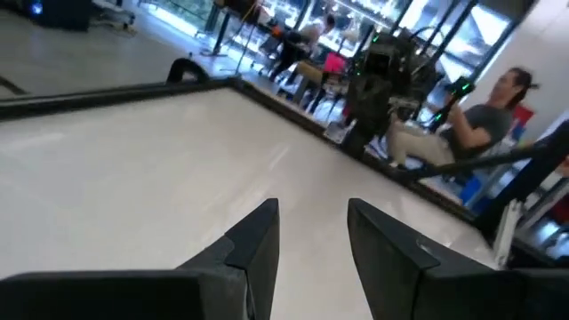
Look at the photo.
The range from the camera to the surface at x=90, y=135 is 0.34 metres.
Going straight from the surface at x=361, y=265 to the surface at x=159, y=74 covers 2.88 metres.
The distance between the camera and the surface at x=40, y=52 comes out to 1.98 metres.
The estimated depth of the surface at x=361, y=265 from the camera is 0.09 metres.
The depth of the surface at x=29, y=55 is 1.88 metres.
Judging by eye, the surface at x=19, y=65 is 1.72 metres from the camera.
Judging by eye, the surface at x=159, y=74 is 2.59 metres from the camera.
